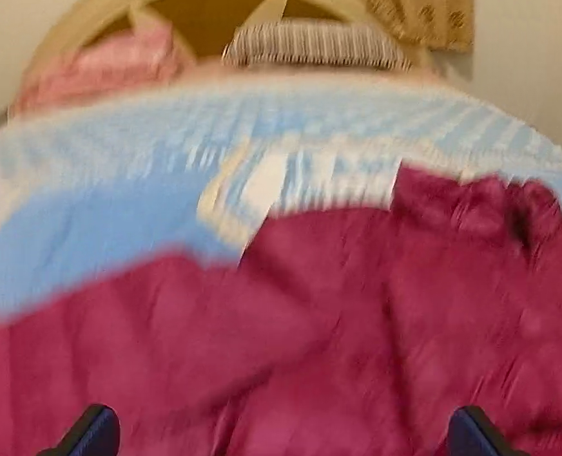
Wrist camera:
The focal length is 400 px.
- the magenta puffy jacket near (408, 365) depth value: 19.3 cm
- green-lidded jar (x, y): Not found
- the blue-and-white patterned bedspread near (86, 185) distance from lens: 46.8 cm
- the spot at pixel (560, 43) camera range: 142.8 cm
